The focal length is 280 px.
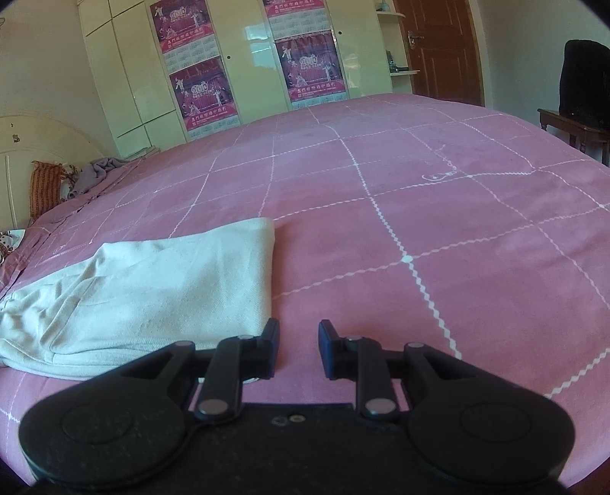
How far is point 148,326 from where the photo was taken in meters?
0.224

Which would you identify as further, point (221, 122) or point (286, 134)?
point (221, 122)

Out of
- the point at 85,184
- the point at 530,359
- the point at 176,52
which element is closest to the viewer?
the point at 530,359

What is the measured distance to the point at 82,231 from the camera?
0.622 meters

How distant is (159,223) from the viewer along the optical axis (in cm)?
49.1

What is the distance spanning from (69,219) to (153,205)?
0.558m

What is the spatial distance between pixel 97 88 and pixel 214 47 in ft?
3.273

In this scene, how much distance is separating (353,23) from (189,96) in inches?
51.76

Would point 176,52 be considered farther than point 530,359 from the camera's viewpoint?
Yes

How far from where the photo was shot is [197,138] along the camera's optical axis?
6.194 feet

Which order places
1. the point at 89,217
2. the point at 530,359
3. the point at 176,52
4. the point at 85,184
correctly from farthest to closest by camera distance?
the point at 176,52 > the point at 85,184 > the point at 89,217 > the point at 530,359

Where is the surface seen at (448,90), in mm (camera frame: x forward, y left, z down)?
(2247, -1520, -1775)

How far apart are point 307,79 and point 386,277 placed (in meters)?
2.001

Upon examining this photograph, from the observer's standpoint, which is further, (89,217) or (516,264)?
(89,217)

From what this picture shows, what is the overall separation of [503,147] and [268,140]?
0.639 meters

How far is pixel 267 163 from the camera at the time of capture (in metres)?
0.594

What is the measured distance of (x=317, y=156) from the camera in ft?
1.828

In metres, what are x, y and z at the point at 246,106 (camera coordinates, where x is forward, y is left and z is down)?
(1.797, 0.399, -1.128)

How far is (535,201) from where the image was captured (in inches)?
10.64

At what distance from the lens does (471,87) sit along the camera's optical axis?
220.7 cm

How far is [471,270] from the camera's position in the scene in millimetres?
203

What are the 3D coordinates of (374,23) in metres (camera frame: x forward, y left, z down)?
(1.471, -0.529, -1.746)

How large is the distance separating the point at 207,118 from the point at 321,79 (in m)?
0.880
